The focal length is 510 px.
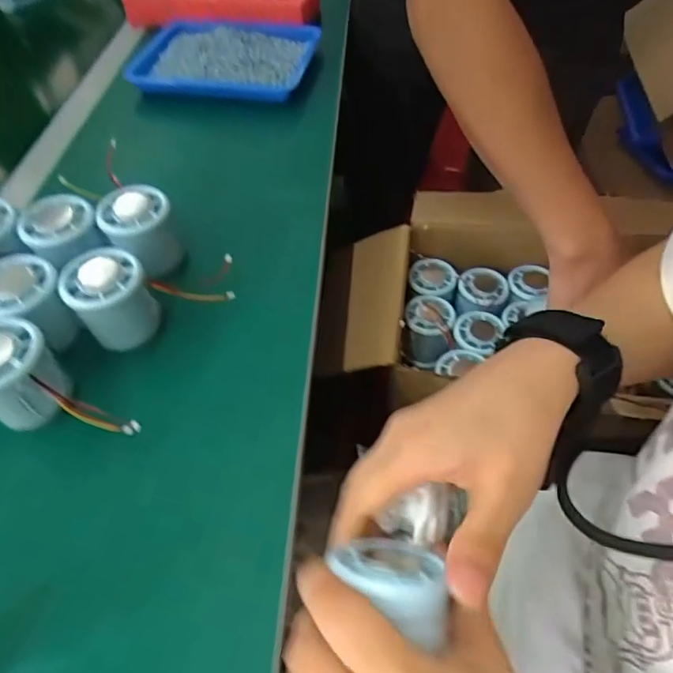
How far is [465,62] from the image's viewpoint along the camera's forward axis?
38.8 centimetres

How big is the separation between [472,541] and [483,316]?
38.3 centimetres

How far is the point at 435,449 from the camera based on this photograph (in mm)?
239

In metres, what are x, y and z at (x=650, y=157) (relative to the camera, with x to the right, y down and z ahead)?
(0.614, -0.350, 1.005)

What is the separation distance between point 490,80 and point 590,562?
1.138ft

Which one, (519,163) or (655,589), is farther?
(519,163)

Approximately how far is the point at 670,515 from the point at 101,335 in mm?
363

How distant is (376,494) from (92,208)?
327mm

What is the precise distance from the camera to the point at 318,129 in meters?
0.69

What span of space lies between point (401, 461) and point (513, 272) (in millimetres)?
429

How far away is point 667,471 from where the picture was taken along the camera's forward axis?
0.23 metres

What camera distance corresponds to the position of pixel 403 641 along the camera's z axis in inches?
7.90

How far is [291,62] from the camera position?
644 mm

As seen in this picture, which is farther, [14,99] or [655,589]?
[14,99]

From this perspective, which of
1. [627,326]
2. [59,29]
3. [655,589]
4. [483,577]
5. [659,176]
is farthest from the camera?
[59,29]

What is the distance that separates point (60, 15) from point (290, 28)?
0.93m

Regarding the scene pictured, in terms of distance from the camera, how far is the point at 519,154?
1.403 ft

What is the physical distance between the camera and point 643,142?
0.98 meters

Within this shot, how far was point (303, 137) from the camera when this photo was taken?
2.208 ft

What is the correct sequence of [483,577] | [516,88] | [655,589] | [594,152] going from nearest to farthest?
[483,577], [655,589], [516,88], [594,152]

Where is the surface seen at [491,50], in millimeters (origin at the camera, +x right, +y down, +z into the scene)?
(117, -216, 387)

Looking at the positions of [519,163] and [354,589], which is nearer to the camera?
[354,589]

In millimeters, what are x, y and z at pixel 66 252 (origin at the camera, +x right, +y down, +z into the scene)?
(-213, -67, 407)
